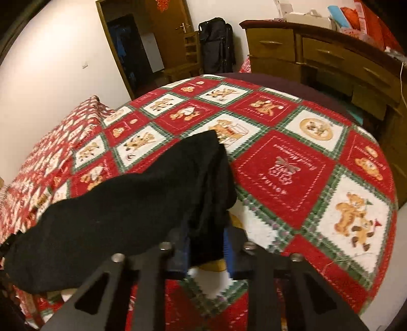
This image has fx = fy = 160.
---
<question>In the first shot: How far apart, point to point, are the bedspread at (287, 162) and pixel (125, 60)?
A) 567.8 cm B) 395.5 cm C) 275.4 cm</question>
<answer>B</answer>
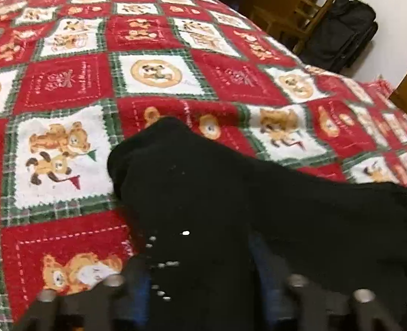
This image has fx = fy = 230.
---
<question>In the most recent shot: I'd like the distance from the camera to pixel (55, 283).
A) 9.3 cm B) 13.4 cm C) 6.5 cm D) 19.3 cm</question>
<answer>A</answer>
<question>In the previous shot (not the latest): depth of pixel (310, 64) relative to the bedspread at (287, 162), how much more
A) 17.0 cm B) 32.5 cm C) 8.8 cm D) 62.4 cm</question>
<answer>B</answer>
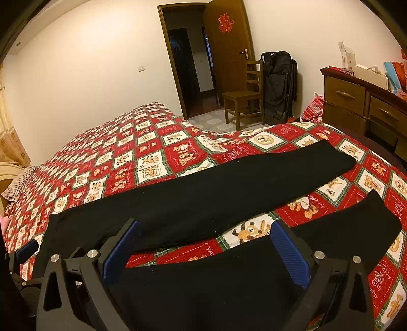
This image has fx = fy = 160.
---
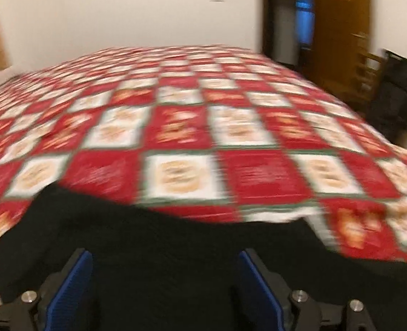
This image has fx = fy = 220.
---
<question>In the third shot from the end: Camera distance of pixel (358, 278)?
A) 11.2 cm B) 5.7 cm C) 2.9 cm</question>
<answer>A</answer>
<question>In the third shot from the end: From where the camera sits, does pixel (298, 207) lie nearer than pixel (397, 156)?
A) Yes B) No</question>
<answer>A</answer>
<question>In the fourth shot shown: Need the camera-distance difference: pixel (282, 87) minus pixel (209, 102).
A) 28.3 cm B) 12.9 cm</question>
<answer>B</answer>
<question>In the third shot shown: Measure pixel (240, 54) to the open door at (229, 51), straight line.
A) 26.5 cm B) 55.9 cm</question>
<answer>A</answer>
